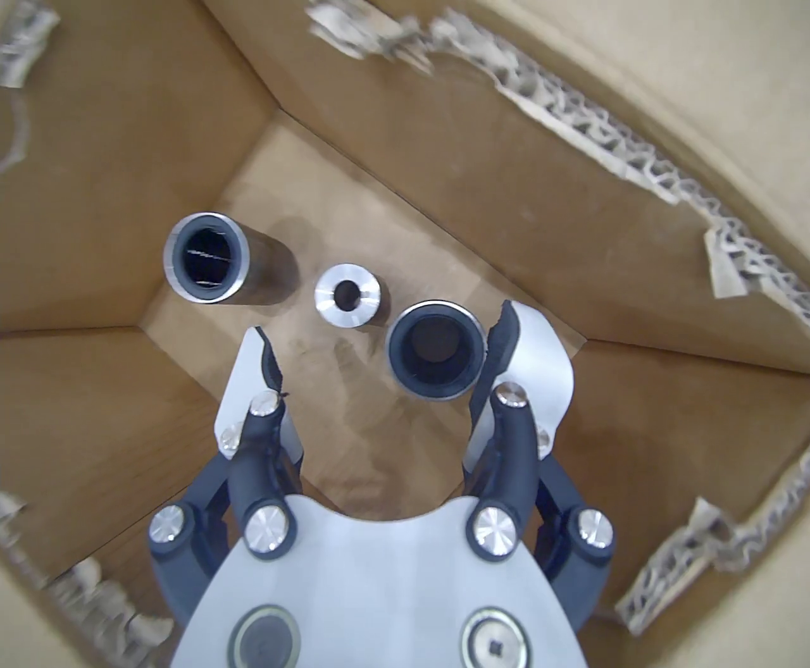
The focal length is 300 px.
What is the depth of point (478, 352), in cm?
14.5
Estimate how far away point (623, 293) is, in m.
0.116
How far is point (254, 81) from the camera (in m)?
0.196
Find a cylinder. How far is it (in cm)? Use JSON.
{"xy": [448, 369], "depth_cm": 15.5}
